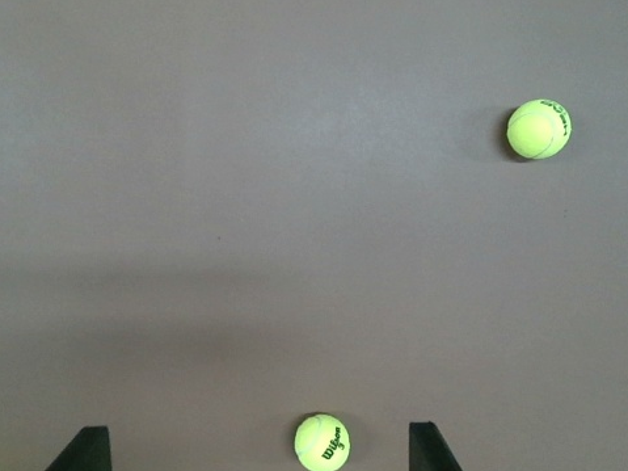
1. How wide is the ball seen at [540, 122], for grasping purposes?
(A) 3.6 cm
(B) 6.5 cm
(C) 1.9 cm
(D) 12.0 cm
B
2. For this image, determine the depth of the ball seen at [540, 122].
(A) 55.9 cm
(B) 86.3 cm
A
